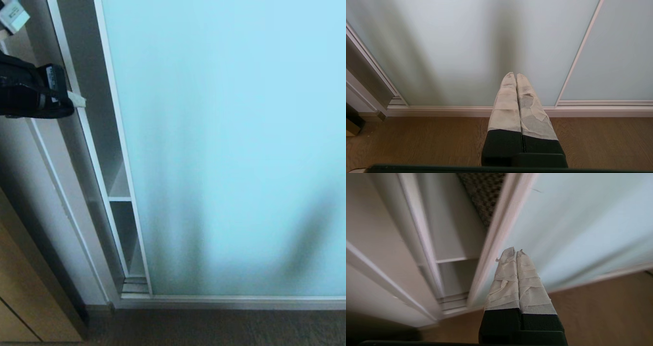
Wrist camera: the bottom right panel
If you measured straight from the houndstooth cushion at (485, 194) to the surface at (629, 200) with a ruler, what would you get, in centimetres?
40.5 centimetres
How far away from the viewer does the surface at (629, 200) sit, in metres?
0.310 metres
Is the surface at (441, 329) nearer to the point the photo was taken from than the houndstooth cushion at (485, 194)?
no
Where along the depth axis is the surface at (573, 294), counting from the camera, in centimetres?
122.4 centimetres
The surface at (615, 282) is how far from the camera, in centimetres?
142.3 centimetres
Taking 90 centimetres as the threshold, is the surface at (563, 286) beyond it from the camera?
yes
